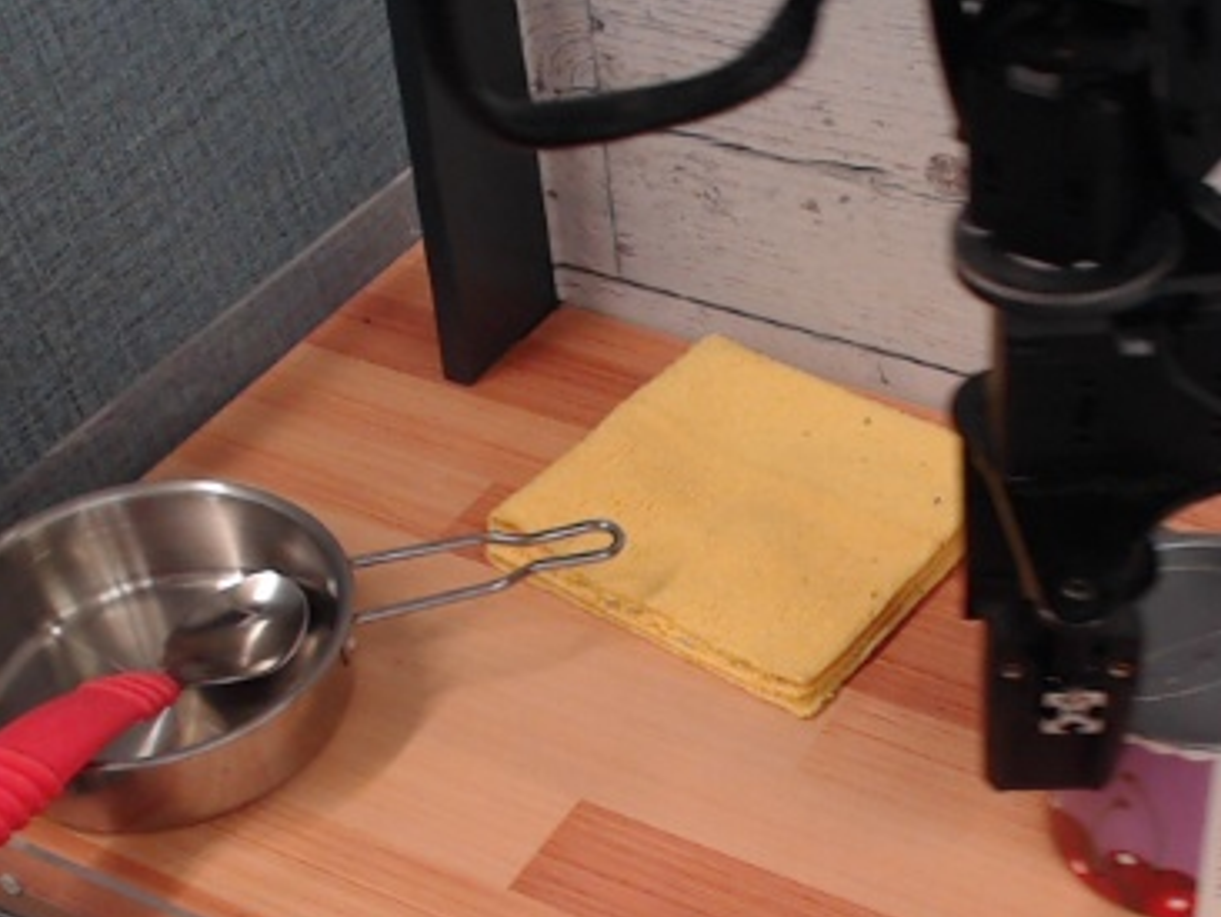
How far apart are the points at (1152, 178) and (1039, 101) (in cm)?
2.5
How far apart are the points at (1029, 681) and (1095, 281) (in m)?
0.075
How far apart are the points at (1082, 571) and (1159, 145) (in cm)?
7.5
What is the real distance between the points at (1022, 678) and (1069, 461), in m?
0.041
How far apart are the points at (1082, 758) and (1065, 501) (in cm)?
5.7
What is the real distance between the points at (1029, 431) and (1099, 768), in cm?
7.5
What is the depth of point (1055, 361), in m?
0.360
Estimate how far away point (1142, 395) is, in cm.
36.5
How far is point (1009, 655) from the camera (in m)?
0.372
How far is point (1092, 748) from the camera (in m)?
0.404
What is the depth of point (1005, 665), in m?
0.374
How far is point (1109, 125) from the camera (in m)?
0.325
